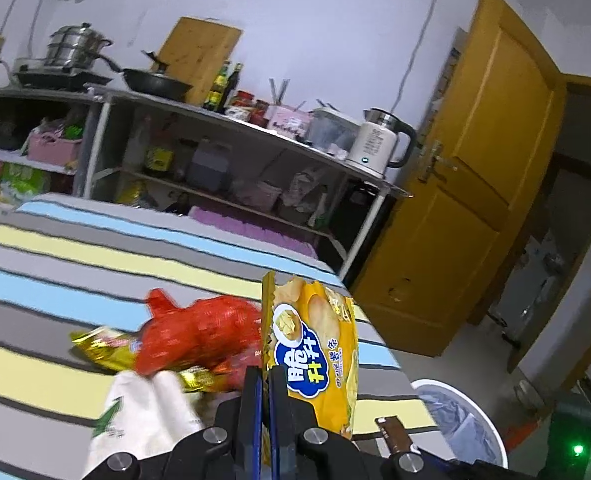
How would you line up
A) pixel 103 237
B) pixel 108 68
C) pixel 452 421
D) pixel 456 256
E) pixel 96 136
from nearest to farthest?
pixel 103 237
pixel 452 421
pixel 96 136
pixel 108 68
pixel 456 256

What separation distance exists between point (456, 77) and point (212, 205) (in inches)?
47.45

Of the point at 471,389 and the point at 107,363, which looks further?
the point at 471,389

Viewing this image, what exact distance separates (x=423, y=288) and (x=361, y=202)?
0.521 m

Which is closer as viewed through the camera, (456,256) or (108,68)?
(108,68)

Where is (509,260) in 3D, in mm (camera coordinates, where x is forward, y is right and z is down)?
(2510, 2131, 99)

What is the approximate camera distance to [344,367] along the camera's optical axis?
147mm

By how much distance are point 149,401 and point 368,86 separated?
61.37 inches

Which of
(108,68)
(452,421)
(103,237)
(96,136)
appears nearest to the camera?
(103,237)

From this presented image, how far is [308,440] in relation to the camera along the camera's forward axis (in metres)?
0.068

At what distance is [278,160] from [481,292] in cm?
131.1

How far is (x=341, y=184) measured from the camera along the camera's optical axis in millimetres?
1479

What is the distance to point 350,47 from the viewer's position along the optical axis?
1.284 m

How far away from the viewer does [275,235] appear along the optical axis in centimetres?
130.2

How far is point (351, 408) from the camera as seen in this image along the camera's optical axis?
5.54 inches

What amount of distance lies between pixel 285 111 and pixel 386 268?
0.770 m

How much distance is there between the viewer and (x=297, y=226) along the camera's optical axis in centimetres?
136.0

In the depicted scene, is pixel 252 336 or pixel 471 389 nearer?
pixel 252 336

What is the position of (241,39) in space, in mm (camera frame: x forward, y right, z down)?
(1193, -221, -949)

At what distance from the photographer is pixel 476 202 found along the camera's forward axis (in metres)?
1.257

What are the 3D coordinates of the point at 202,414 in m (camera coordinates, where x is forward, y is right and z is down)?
(0.188, -0.067, 0.125)

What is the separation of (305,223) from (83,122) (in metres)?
1.008

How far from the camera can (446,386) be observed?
0.471m
